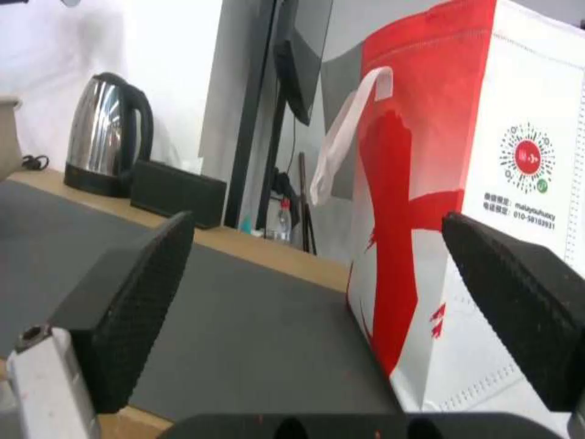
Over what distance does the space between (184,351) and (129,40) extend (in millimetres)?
855

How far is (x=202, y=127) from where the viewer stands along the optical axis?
87.8 cm

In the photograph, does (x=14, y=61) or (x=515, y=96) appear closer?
(x=515, y=96)

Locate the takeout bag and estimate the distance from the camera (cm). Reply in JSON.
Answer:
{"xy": [464, 201], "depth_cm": 27.8}

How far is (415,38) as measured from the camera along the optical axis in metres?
0.312

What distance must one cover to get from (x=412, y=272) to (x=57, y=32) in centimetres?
112.0

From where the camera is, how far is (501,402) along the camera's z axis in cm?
29.0

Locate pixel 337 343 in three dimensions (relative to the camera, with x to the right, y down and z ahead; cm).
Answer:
(6.5, 12.8, 41.2)

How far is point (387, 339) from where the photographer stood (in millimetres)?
349

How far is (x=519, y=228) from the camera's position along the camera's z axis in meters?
0.278

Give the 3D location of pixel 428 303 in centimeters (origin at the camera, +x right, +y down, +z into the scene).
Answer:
(14.0, 6.3, 30.1)

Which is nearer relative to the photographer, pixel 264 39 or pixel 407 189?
pixel 407 189

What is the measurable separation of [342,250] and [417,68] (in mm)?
2538

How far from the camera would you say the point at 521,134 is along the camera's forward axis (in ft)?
0.902

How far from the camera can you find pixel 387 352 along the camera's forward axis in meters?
0.348

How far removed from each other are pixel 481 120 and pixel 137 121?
2.729 ft

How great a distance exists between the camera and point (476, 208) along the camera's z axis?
0.912ft

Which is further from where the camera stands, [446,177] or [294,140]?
[294,140]
